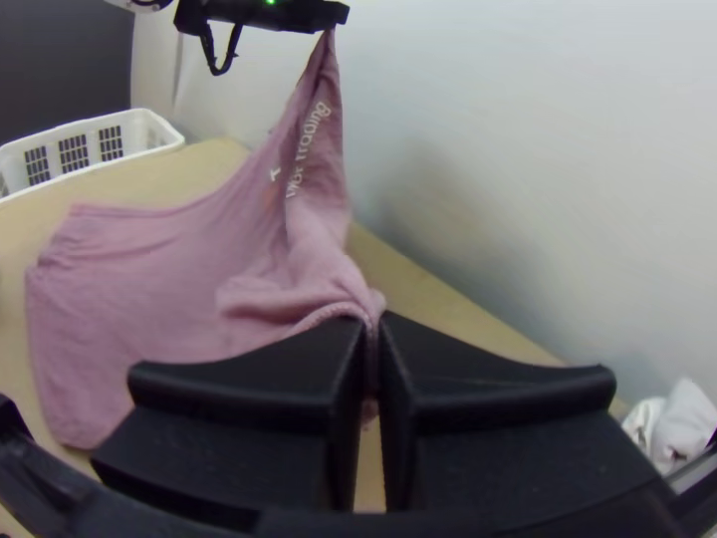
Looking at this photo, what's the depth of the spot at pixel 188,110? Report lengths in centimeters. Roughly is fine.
About 88 cm
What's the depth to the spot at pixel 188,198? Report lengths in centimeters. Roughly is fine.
About 56 cm
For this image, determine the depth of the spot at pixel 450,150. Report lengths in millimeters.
About 502 mm
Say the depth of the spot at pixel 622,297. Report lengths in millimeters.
About 422 mm
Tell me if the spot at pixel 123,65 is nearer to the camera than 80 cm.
No
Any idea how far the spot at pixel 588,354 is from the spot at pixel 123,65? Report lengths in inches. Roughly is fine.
About 76 in
